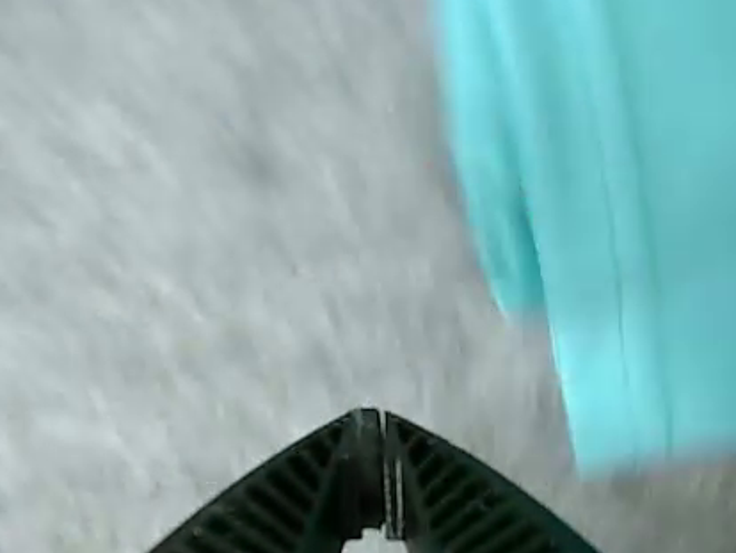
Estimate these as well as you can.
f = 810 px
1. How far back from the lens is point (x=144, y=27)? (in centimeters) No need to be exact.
I'd estimate 14 centimeters.
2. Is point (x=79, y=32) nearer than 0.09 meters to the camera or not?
no
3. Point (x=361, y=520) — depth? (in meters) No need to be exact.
Somewhere near 0.12 meters.
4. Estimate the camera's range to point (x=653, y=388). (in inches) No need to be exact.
Looks like 6 inches.
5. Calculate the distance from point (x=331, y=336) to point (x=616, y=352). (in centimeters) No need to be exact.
About 6 centimeters.
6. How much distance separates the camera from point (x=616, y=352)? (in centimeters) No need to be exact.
Its depth is about 16 centimeters.
